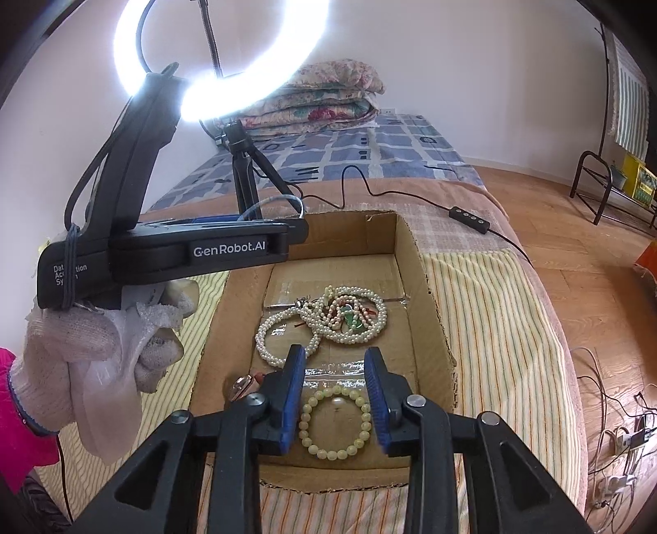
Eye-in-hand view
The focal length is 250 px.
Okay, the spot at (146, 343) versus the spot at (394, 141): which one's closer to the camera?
The spot at (146, 343)
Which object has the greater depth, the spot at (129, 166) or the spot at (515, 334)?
The spot at (515, 334)
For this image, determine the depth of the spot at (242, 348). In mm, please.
221 mm
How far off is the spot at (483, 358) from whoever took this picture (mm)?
198 mm
